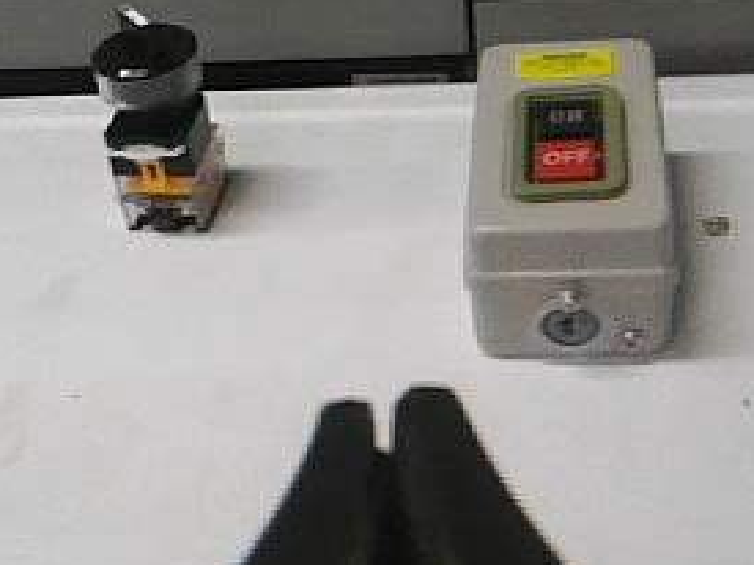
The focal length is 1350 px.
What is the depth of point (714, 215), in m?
0.440
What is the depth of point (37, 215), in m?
0.478
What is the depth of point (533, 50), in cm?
44.1
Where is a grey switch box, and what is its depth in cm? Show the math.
Location: (574, 250)
Edge pixels: (470, 197), (673, 197)
Size in the image = 673 - 470 = 203 px
Real size ~ 5.6 cm
Depth = focal length * real size / size in the image = 1350 * 5.6 / 203 = 37.2 cm
